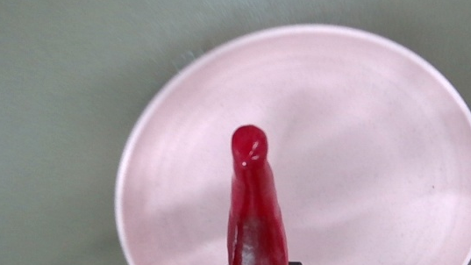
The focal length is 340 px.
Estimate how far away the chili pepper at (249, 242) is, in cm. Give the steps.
Actual span ≈ 2.4 cm
Edges: (227, 242), (286, 242)
Span in pixels = 286 − 227 = 59 px
Depth = focal length × actual span ÷ span in pixels = 340 × 2.4 ÷ 59 = 13.8 cm
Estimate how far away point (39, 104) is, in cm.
17.7
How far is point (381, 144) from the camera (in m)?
0.19
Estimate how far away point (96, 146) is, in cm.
18.6
